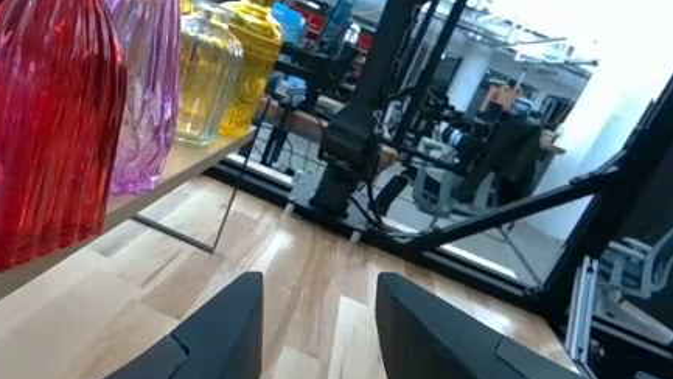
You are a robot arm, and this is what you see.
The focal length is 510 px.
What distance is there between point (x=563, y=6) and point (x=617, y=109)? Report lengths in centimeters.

99.8

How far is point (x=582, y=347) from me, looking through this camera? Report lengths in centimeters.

69.9

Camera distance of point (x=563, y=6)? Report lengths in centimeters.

454.3

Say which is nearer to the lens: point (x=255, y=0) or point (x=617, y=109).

point (x=255, y=0)

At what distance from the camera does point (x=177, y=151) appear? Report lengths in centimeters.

33.3

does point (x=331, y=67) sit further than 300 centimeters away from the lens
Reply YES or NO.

NO

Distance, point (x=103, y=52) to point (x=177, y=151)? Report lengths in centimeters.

17.5

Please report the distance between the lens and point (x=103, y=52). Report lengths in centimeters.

16.1

